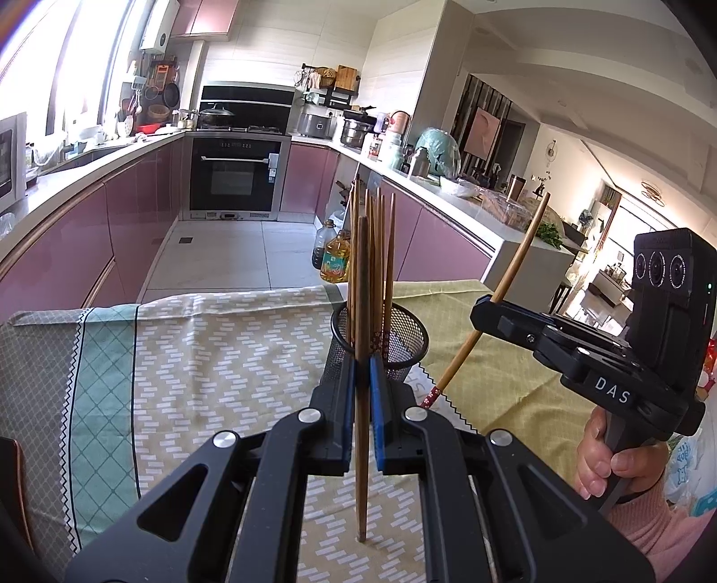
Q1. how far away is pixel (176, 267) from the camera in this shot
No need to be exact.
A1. Approximately 147 centimeters.

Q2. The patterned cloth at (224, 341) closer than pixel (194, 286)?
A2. Yes.

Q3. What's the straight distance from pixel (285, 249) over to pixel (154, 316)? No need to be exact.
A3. Approximately 180 centimeters.

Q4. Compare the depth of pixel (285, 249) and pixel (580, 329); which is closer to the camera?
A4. Pixel (580, 329).

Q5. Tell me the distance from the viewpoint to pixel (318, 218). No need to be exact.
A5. Approximately 240 centimeters.

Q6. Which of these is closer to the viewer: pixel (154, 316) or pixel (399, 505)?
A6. Pixel (399, 505).

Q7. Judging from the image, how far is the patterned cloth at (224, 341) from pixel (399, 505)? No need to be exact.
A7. Approximately 26 centimeters.

